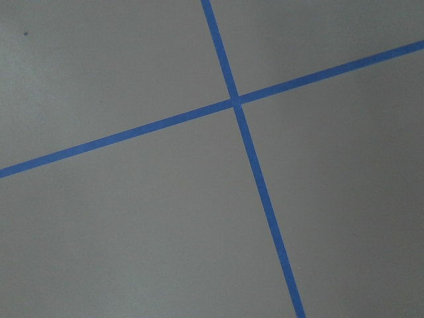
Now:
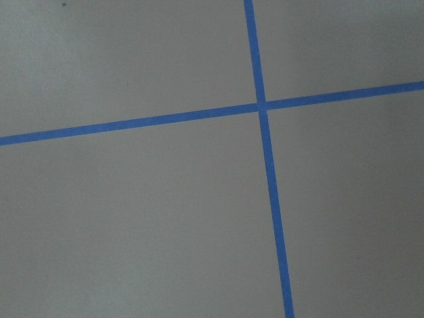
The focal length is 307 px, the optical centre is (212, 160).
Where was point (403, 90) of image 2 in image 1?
[371, 62]
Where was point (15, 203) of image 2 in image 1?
[10, 236]
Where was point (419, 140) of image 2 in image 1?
[395, 109]
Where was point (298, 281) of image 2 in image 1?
[299, 267]
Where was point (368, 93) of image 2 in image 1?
[338, 71]
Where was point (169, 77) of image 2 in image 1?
[141, 87]
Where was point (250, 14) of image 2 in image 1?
[210, 13]
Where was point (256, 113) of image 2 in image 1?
[231, 109]
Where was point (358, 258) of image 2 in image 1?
[354, 234]
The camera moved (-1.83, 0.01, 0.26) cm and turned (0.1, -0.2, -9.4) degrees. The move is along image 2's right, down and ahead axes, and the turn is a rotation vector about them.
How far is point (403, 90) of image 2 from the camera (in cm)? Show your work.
Same point in image 1: (371, 62)
Lens distortion: small
Without the rotation = (371, 62) rotated by (-0.1, 0.2, 9.4) degrees = (386, 90)
Parallax in x = 386 - 403 = -17 px
Pixels from centre = 386 - 212 = 174 px
Depth = (focal length * move right - pixels from centre * move ahead) / parallax = (307 * (-1.83) - 174 * 0.26) / (-17) = (-561.81 - 45.24) / (-17) = -607.05 / (-17) = 35.7 cm
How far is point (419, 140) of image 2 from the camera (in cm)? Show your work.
Same point in image 1: (395, 109)
Lens distortion: small
Without the rotation = (395, 109) rotated by (-0.1, 0.2, 9.4) degrees = (402, 140)
Parallax in x = 402 - 419 = -17 px
Pixels from centre = 402 - 212 = 190 px
Depth = (focal length * move right - pixels from centre * move ahead) / parallax = (307 * (-1.83) - 190 * 0.26) / (-17) = (-561.81 - 49.4) / (-17) = -611.21 / (-17) = 36.0 cm
